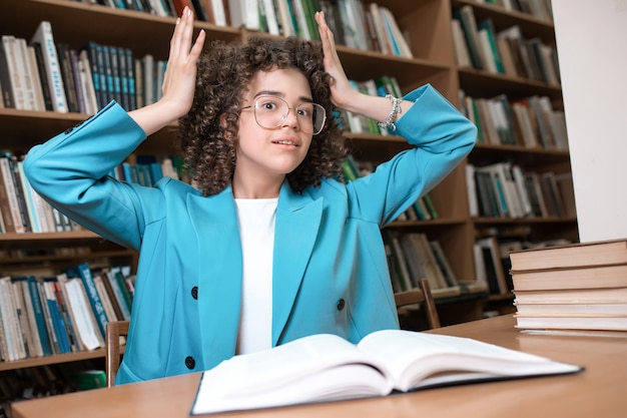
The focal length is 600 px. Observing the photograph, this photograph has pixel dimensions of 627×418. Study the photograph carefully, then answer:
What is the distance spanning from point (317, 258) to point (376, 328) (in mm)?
222

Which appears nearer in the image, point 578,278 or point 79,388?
point 578,278

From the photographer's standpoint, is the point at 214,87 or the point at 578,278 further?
the point at 214,87

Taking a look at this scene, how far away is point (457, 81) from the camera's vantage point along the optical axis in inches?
124

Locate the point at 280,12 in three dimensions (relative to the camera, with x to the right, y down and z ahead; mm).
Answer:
(-142, -857, 2600)

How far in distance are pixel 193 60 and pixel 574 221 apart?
3098 mm

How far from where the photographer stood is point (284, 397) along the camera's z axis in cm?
62

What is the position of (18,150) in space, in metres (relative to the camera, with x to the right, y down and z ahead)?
(-1.16, -0.23, 2.35)

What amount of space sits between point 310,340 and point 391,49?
245cm

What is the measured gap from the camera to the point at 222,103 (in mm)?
1560

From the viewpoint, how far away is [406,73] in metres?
3.18

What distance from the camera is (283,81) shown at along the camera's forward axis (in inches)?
58.5

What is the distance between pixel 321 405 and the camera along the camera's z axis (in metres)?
0.63

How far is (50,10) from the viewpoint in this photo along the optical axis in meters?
2.13

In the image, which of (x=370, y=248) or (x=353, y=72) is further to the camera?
(x=353, y=72)

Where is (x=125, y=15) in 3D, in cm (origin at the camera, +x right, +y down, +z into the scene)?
(-69, -71, 220)

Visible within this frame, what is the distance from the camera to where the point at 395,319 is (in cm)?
144

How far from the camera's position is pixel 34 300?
201 cm

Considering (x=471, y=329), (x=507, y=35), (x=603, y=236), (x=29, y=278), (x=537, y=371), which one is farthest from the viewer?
(x=507, y=35)

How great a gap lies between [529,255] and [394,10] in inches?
99.9

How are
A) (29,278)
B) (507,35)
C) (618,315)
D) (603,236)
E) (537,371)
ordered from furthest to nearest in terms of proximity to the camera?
(507,35) → (29,278) → (603,236) → (618,315) → (537,371)

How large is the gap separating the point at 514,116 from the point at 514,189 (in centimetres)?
46

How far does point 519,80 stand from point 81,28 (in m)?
2.47
